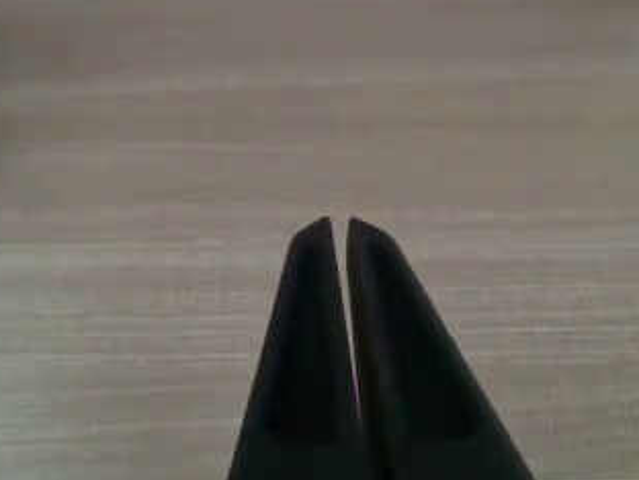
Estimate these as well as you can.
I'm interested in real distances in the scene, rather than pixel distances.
Checking: how far is point (x=449, y=109) from point (x=173, y=52)?
Answer:
7.8 inches
Pick the farther one: point (x=39, y=230) or point (x=173, y=52).
Answer:
point (x=173, y=52)
Guess how far point (x=449, y=109) is from the lens.
Answer:
18.1 inches
How far is point (x=211, y=3) from point (x=547, y=214)?
Answer:
11.6 inches
What is the depth separation between point (x=353, y=183) and point (x=211, y=3), the farther of the two?
Answer:
4.0 inches
